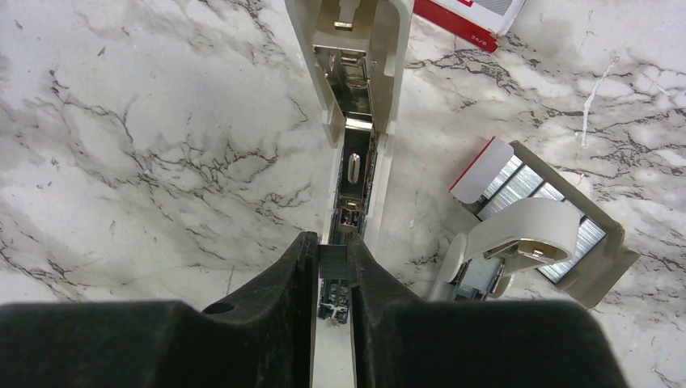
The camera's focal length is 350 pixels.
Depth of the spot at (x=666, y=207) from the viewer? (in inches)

It's 6.7 inches away.

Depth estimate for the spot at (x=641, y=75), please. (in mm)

Maybe 163 millimetres.

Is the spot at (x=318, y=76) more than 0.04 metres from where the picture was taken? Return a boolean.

True

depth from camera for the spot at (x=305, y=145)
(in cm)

It's about 19.1 centimetres away.

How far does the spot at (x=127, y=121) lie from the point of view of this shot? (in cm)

Around 20.4 centimetres.

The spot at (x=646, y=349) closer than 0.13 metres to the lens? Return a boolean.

False

